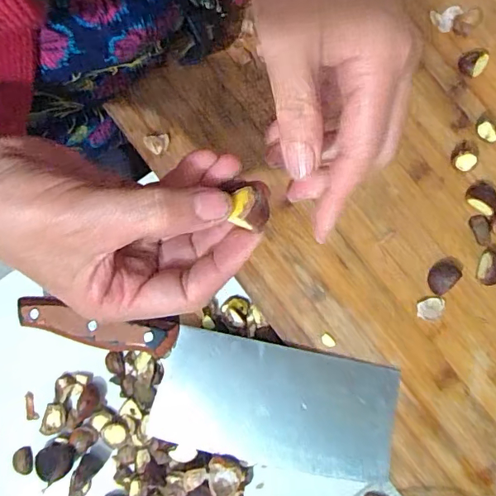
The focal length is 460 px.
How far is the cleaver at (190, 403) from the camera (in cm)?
35.6
